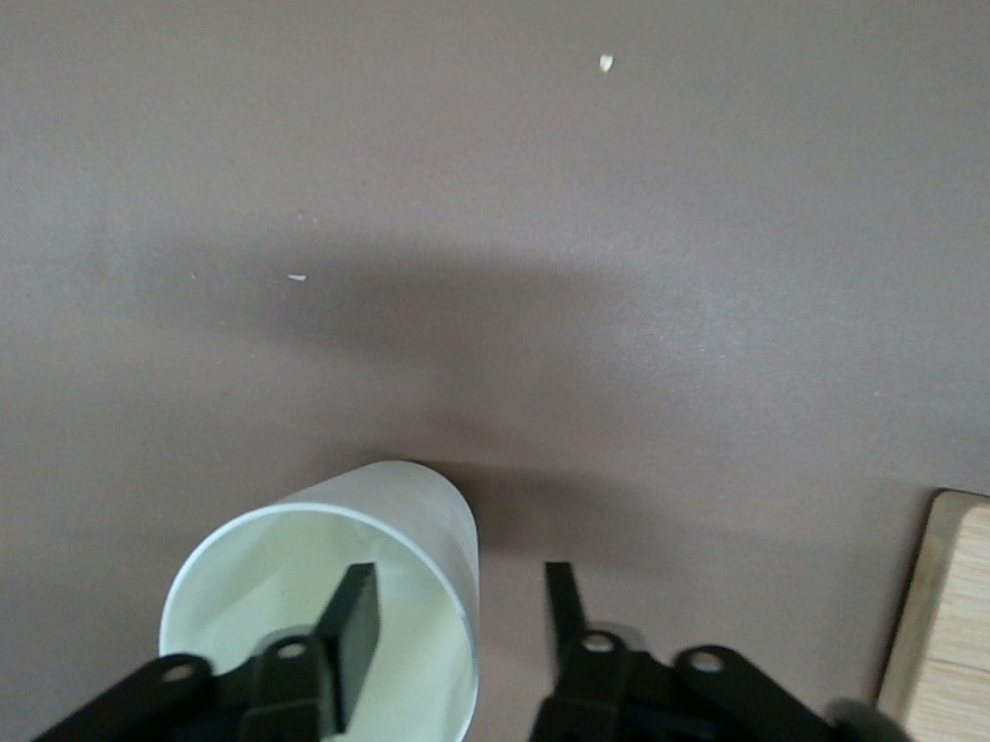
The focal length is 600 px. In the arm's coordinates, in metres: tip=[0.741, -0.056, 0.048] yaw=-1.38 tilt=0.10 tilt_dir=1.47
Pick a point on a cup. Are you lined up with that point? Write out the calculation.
Cup: at (406, 526)
Where the gripper would land: (471, 556)
Gap right in the picture ~ -0.009 m
Gap up in the picture ~ 0.026 m
Picture right, in the arm's axes = (cos(yaw), sin(yaw)) = (cos(-1.38), sin(-1.38)) = (0.190, -0.982)
Picture up, in the arm's axes = (-sin(yaw), cos(yaw)) = (0.982, 0.190)
Move = gap right * picture right + gap up * picture up = -0.009 * (0.190, -0.982) + 0.026 * (0.982, 0.190) = (0.024, 0.014) m
Goal = tip + move = (0.741, -0.056) + (0.024, 0.014) = (0.765, -0.042) m
Length of the move = sqrt(0.024**2 + 0.014**2) = 0.028 m
Lined up (within 0.02 m)? 0.028 >= 0.02, so no
